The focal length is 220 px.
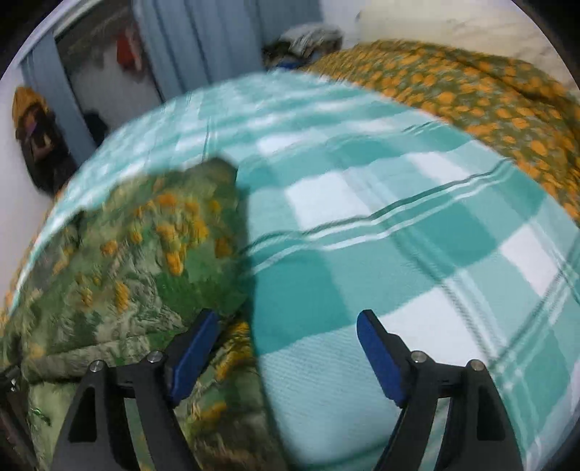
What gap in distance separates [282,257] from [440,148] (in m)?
0.297

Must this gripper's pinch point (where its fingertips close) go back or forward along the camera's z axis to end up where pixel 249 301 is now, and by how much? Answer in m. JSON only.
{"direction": "forward", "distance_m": 0.026}

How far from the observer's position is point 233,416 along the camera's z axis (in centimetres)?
8.8

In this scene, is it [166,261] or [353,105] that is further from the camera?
[353,105]

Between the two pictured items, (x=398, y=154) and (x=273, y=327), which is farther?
(x=398, y=154)

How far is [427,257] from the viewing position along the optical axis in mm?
154

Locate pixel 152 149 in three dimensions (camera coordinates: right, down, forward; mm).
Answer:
(-358, -274, 481)

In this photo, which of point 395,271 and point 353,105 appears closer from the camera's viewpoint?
point 395,271

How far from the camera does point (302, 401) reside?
10.0cm

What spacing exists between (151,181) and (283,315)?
0.255m

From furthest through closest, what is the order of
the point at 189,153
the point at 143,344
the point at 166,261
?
the point at 189,153 > the point at 166,261 > the point at 143,344

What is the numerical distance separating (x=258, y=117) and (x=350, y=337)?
0.494 meters

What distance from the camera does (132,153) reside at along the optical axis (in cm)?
53.0

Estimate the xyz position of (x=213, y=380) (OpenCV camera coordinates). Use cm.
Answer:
(-3.9, 7.0, 10.2)

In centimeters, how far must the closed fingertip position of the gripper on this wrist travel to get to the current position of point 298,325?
1.5

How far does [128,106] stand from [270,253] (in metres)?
3.998

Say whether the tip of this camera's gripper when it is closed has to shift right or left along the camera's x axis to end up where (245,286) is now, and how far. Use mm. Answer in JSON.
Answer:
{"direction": "left", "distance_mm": 31}

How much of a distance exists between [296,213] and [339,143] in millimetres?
164

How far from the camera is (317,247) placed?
178mm

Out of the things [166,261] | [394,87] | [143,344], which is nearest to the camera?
[143,344]

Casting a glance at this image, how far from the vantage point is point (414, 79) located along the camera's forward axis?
0.420 m

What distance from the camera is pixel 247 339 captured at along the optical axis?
0.422 ft

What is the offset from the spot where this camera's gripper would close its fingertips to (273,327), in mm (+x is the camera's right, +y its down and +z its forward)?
(-9, 13, 10)

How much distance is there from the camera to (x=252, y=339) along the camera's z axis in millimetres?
134

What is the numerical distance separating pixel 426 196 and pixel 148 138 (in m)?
0.816

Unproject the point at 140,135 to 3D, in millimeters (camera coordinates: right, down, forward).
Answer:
(-599, -474, 689)

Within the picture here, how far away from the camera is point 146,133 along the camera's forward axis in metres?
0.681
